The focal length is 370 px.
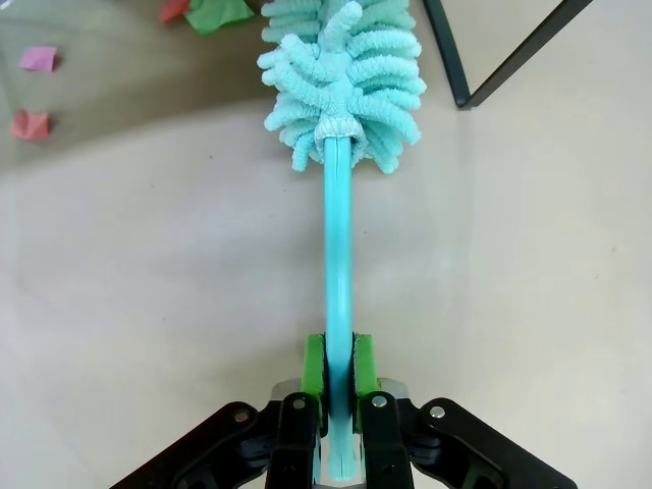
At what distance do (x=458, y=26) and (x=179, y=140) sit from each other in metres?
0.196

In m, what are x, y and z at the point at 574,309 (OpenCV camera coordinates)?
(0.162, 0.039, 0.208)

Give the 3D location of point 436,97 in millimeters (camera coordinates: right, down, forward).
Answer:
(64, -94, 206)

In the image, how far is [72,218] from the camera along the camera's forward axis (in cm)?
19.1

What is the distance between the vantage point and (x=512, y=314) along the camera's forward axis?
20.5cm

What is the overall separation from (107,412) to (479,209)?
0.262 meters

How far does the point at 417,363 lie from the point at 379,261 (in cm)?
6.3

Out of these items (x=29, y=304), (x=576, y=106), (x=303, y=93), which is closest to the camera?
(x=303, y=93)

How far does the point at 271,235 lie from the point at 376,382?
0.354 ft

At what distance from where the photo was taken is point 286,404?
0.334 feet

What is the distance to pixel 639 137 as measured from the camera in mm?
216

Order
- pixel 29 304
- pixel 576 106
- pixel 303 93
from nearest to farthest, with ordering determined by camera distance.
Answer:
1. pixel 303 93
2. pixel 29 304
3. pixel 576 106

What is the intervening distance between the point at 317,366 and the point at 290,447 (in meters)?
0.041

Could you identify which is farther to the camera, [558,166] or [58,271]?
[558,166]

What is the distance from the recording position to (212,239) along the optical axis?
0.196 metres

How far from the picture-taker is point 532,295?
0.676ft

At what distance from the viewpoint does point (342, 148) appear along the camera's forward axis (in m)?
0.133

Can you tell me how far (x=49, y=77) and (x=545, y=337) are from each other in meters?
0.390

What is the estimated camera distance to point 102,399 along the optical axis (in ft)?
0.620

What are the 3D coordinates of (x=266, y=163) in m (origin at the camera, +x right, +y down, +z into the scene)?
(-0.036, -0.048, 0.199)

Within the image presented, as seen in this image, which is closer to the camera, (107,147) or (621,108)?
(107,147)

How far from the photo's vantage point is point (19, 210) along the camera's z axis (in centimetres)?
18.8
